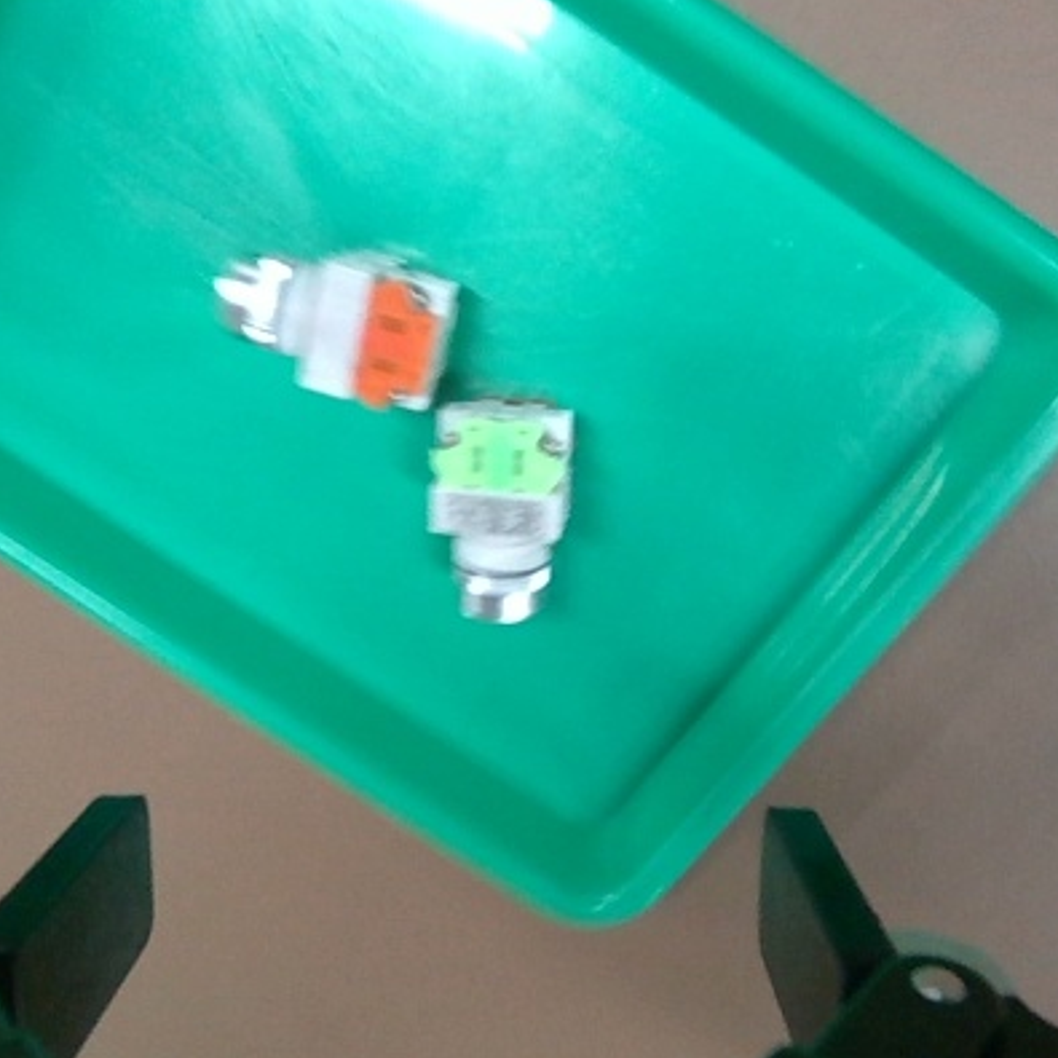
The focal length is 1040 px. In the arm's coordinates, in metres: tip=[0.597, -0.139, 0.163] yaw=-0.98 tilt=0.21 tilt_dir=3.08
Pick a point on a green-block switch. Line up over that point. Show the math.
Green-block switch: pixel (496, 491)
Where the gripper would land: (550, 561)
Gap right in the image: about -0.014 m
Gap up in the image: about 0.024 m
Image right, in the arm's axes = (cos(yaw), sin(yaw)) = (cos(-0.98), sin(-0.98)) = (0.557, -0.830)
Image up, in the arm's axes = (-sin(yaw), cos(yaw)) = (0.830, 0.557)
Move = gap right * image right + gap up * image up = -0.014 * (0.557, -0.830) + 0.024 * (0.830, 0.557) = (0.012, 0.025) m
New position = tip + move = (0.597, -0.139) + (0.012, 0.025) = (0.609, -0.114) m
Length of the move = sqrt(0.012^2 + 0.025^2) = 0.028 m
Lined up before the move (within 0.02 m)? 0.028 >= 0.02, so no
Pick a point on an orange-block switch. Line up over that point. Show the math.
Orange-block switch: pixel (349, 325)
Where the gripper would land: (550, 561)
Gap right in the image: about -0.054 m
Gap up in the image: about 0.071 m
Image right, in the arm's axes = (cos(yaw), sin(yaw)) = (cos(-0.98), sin(-0.98)) = (0.557, -0.830)
Image up, in the arm's axes = (-sin(yaw), cos(yaw)) = (0.830, 0.557)
Move = gap right * image right + gap up * image up = -0.054 * (0.557, -0.830) + 0.071 * (0.830, 0.557) = (0.029, 0.084) m
New position = tip + move = (0.597, -0.139) + (0.029, 0.084) = (0.626, -0.055) m
Length of the move = sqrt(0.029^2 + 0.084^2) = 0.089 m
Lined up before the move (within 0.02 m)? 0.089 >= 0.02, so no
